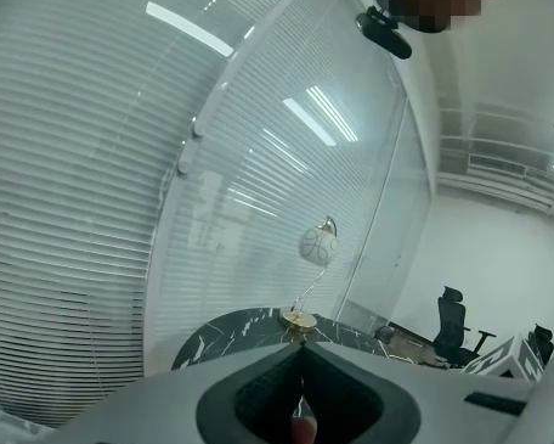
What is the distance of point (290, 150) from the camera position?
0.63 meters

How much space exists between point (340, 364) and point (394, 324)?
326.6 cm

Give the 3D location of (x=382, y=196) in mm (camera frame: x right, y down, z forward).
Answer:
(709, -192, 1132)

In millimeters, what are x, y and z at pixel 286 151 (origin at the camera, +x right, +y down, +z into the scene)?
(28, -243, 622)

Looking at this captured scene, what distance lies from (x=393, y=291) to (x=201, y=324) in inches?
90.82

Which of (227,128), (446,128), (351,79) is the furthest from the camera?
(446,128)

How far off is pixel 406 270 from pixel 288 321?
2.48 m

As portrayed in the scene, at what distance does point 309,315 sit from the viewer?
64.8cm

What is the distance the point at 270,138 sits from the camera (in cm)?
57.6

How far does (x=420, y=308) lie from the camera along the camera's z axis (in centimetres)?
211.8

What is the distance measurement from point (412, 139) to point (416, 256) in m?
1.93

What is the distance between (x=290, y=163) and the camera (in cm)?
64.4

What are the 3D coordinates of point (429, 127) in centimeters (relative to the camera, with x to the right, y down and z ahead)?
(166.7, -115.3, 157.9)

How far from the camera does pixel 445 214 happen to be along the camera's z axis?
224.1 cm

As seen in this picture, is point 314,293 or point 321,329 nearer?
point 321,329

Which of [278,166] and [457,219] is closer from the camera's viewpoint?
[278,166]

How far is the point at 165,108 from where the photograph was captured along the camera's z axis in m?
0.39

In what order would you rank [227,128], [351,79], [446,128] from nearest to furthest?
1. [227,128]
2. [351,79]
3. [446,128]

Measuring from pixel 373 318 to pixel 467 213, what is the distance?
7.675 ft

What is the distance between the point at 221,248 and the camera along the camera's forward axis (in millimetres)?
545

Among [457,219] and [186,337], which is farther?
[457,219]

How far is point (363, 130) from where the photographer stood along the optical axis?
0.88 metres

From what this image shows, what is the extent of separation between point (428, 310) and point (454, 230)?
1.36 meters
